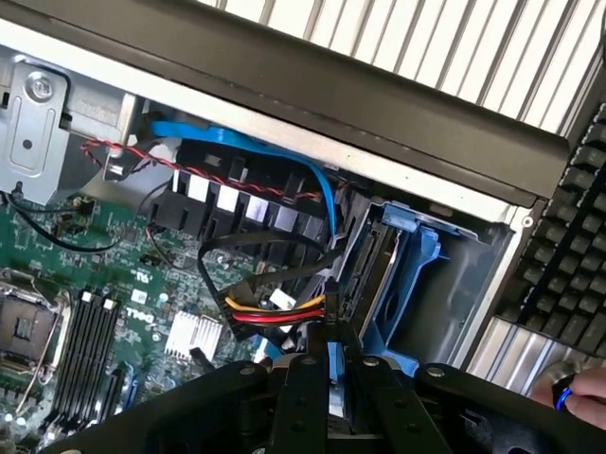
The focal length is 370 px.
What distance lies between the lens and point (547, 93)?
32.6cm

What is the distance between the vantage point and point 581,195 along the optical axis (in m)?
0.311

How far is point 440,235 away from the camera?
0.232 meters

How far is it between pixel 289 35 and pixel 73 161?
177 mm

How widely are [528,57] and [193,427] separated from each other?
1.251 ft

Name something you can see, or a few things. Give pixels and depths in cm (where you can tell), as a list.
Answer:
- disk (368, 274): 20.0 cm
- blue cable (247, 143)
- keyboard (567, 235): 31.4 cm

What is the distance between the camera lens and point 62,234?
0.334m

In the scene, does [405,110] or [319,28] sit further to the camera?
[319,28]

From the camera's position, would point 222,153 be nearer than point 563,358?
Yes

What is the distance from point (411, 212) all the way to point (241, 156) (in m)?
0.110

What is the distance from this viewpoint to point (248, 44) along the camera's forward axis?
16.3cm

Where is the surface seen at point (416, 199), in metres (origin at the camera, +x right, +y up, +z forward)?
(0.059, 0.017, 0.194)

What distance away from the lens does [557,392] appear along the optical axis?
1.176 feet

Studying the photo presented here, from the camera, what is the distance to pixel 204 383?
94 millimetres

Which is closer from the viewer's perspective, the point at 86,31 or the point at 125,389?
the point at 86,31

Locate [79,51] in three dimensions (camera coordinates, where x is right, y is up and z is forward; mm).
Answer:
(-100, 81, 165)

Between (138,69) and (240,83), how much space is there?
0.047 metres

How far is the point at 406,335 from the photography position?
0.839ft
